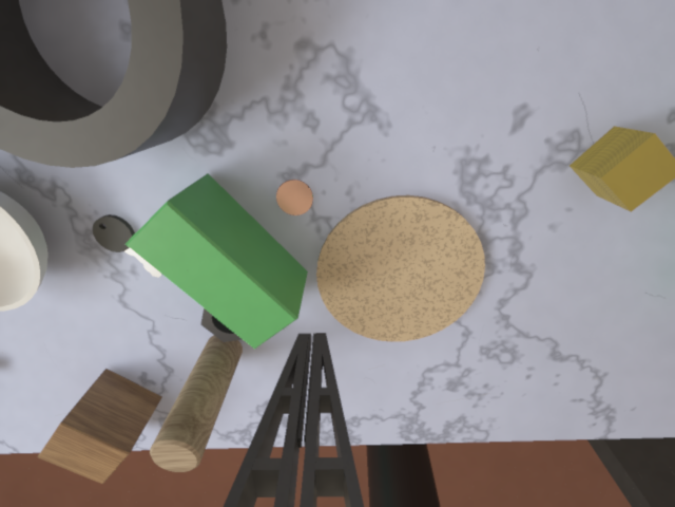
Between the cylinder seen at 196,408 and the block seen at 224,261, what's the distance? A rough figure will do. -> around 0.09m
closer to camera: the surface at 364,454 or the block seen at 224,261? -> the block seen at 224,261
Check whether the distance from the camera to the surface at 277,339 is below 0.2m. -> no
